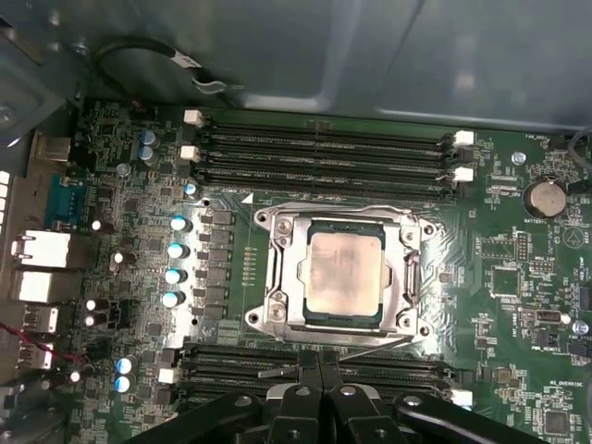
Q1. Quick one: depth of the spot at pixel x=269, y=366? (Unit: centimeters)
A1. 19.2

Q2. Which is more close to camera, the cpu cover near x=288, y=274 or the spot at pixel x=246, y=425?
A2. spot at pixel x=246, y=425

Q3. Has the spot at pixel x=276, y=405 got more than 6 cm of space between it and the camera?
A3. yes

Q4. Please tell me the depth of the spot at pixel x=110, y=221 as seen from the camera. (Unit: centimeters)
A4. 20.6

Q5. Of the spot at pixel x=462, y=148 and the spot at pixel x=447, y=421, is the latter farther from the camera?
A5. no

Q6. how far the cpu cover near x=288, y=274 from the spot at pixel x=462, y=148
(Unit: centimeters)
A6. 11.6

Q7. Work out how far the spot at pixel x=347, y=417 is from the camera's viewpoint. (Unit: centimeters)
A7. 9.9

